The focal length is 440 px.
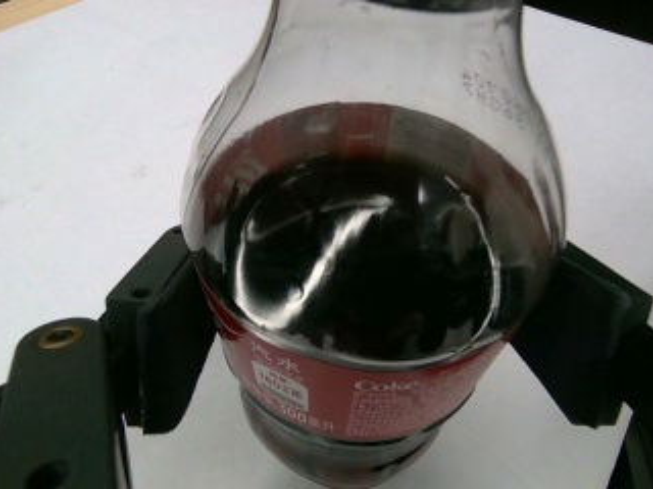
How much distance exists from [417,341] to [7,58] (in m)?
0.406

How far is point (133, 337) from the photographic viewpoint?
0.075m

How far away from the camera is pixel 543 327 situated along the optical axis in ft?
0.303

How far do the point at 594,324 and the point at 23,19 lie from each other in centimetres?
49.2

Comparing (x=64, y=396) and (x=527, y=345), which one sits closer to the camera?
(x=64, y=396)

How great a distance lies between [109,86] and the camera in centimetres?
32.0

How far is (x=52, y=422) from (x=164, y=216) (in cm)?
20.7

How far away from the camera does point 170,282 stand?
80 mm

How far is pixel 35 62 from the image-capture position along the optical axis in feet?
1.102

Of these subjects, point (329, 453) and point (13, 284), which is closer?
point (329, 453)

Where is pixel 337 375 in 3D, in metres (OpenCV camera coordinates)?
(0.002, 0.020, 0.068)

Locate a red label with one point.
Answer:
(372,392)

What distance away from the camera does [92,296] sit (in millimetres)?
215

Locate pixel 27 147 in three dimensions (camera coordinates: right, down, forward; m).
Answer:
(-0.189, -0.061, 0.277)

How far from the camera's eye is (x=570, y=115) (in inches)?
13.03

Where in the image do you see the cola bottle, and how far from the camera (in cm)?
(372, 253), 6.8 cm

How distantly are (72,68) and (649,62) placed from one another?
480 millimetres

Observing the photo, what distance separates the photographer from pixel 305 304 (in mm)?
68
